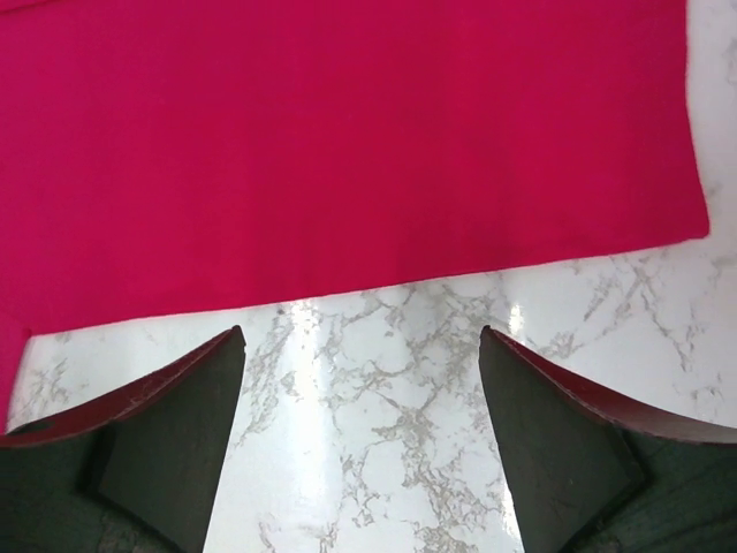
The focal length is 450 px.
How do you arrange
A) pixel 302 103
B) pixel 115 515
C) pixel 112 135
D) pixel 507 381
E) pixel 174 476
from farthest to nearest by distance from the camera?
pixel 112 135 > pixel 302 103 > pixel 507 381 > pixel 174 476 > pixel 115 515

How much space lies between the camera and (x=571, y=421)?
0.278ft

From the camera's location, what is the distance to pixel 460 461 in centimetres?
24.6

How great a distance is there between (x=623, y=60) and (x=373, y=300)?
17.9 cm

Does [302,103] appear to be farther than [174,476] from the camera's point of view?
Yes

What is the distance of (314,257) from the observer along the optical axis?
26.0 centimetres

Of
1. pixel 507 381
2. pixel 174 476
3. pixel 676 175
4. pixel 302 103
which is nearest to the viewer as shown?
pixel 174 476

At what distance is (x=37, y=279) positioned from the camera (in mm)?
296

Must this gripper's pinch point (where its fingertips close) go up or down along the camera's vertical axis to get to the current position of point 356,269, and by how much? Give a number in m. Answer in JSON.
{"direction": "up", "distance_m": 0.025}

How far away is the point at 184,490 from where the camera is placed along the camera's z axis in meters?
0.102

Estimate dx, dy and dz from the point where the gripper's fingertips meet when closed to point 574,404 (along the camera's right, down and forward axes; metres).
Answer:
(0.041, 0.003, -0.064)

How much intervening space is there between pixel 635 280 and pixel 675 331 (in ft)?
0.104

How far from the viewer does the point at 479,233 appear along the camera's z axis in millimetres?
242

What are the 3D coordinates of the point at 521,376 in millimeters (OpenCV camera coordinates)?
(39, 25, 112)

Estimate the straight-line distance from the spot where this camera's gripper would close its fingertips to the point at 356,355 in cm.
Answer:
11.0

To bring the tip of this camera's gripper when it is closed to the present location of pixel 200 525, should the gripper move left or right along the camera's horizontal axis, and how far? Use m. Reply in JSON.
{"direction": "left", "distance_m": 0.040}

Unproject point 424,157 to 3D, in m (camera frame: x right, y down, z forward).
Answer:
(0.032, -0.066, 0.247)

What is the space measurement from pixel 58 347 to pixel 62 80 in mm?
176

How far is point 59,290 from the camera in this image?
0.962ft

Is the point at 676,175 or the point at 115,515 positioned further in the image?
the point at 676,175

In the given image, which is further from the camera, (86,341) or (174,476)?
(86,341)

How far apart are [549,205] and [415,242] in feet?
0.239

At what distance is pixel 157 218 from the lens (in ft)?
0.915

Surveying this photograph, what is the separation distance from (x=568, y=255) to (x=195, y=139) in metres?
0.225

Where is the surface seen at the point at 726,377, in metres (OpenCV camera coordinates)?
(0.178, 0.049, 0.220)

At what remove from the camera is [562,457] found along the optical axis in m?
0.089

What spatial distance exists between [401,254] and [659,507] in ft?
0.642
